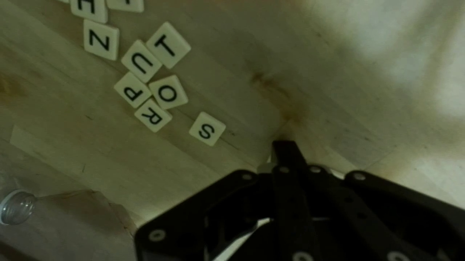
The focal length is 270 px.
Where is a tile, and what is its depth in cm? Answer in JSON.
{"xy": [167, 44], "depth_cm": 14.5}
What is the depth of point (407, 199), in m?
0.10
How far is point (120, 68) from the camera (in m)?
0.16
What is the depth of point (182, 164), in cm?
19.7
